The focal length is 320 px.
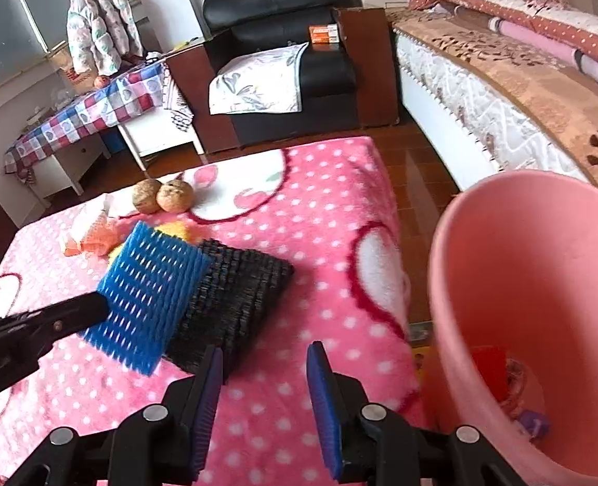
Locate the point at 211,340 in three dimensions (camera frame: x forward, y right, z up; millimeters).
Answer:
(172, -49, -55)

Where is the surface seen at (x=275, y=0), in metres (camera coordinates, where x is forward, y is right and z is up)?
(1.324, -0.077, 1.278)

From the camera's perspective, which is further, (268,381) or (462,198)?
(462,198)

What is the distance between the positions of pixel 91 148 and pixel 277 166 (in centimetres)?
204.2

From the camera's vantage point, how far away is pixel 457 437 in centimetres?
6.4

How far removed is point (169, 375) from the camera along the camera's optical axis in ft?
0.586

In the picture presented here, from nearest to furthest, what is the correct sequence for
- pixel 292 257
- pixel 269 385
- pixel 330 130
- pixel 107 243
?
pixel 269 385
pixel 292 257
pixel 107 243
pixel 330 130

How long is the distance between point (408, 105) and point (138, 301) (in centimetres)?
129.5

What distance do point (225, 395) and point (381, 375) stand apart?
0.287 ft

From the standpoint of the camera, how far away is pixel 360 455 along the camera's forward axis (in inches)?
2.51

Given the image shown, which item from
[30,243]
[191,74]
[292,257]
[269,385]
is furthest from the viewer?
[191,74]

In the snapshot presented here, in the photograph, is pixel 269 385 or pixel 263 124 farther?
pixel 263 124

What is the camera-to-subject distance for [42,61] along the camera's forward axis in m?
1.496

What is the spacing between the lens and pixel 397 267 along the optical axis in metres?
0.204

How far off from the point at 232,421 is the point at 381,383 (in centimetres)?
8.2

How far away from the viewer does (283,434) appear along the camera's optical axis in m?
0.142

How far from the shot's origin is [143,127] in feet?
4.575

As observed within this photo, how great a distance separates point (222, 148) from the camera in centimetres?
143.4

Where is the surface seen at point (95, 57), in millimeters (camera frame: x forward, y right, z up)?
(1226, -1019, 1015)

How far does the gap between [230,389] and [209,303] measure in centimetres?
5.5

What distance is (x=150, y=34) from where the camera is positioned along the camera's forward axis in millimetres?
1505

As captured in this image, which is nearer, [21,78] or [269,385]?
[269,385]

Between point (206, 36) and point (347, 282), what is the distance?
1860 millimetres
